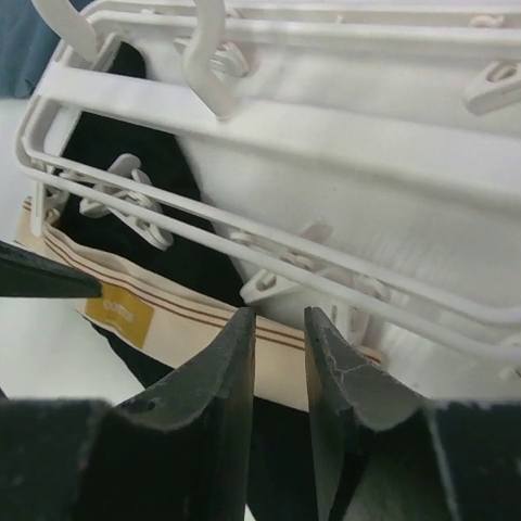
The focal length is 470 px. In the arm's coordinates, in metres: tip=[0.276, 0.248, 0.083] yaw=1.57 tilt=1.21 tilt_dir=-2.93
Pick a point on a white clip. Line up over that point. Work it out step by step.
White clip: pixel (127, 163)
Where the gripper would land: (359, 337)
Offset right in the picture ≈ -0.140 m
Offset up in the picture ≈ 0.113 m
Picture right, in the arm's axes = (cos(yaw), sin(yaw)) = (cos(1.57), sin(1.57)) = (0.001, 1.000)
Picture up, in the arm's axes = (-sin(yaw), cos(yaw)) = (-1.000, 0.001)
Move = offset right * picture right + offset up * picture up = -0.140 * (0.001, 1.000) + 0.113 * (-1.000, 0.001) = (-0.113, -0.140) m
Target = tip + move = (0.276, 0.248) + (-0.113, -0.140) = (0.163, 0.108) m
Distance to move = sqrt((-0.113)^2 + (-0.140)^2) = 0.180 m
Lined up before moving (within 0.02 m)? 0.180 >= 0.02, so no
